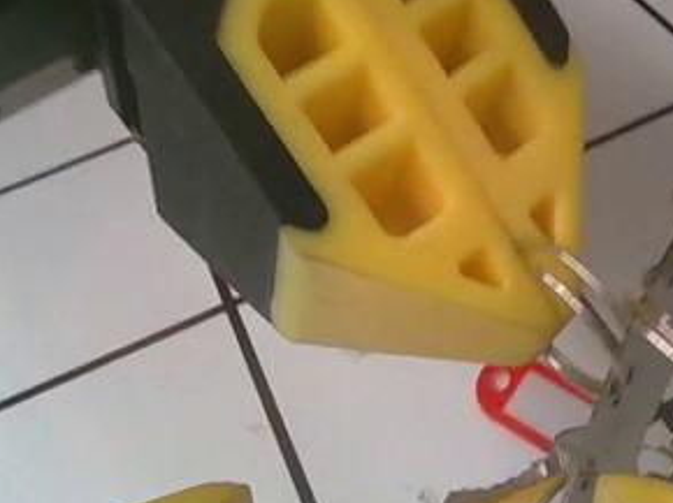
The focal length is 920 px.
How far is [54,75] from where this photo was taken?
5.72 inches

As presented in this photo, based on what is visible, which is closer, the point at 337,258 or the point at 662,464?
the point at 337,258

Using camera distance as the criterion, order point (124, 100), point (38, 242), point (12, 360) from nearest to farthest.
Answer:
point (124, 100) < point (12, 360) < point (38, 242)

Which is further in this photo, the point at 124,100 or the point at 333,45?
the point at 124,100

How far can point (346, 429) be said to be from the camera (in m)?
0.272

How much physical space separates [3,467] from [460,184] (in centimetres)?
22.2

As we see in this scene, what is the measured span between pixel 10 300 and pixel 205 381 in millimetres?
85

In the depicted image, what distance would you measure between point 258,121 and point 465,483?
17.3 cm

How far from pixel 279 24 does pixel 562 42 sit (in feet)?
0.128

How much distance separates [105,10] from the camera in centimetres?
13.3

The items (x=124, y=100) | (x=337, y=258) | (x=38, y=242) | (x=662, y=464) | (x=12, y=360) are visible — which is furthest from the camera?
(x=38, y=242)

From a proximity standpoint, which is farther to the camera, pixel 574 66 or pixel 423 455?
pixel 423 455

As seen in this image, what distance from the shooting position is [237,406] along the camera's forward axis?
285 mm

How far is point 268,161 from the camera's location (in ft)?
0.352

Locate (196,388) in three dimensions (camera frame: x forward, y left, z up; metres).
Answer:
(0.293, 0.043, -0.042)

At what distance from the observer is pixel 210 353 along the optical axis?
30.0 centimetres

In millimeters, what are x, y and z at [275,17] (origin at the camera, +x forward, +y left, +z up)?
(113, 8, 29)

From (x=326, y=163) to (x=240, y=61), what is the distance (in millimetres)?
16

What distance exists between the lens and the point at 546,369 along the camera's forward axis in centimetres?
27.1

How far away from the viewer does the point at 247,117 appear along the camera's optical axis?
107 millimetres

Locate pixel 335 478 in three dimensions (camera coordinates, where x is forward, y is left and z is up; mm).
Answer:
(264, 0, -64)

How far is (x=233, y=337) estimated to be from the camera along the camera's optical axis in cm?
30.2

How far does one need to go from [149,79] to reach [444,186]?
39 millimetres
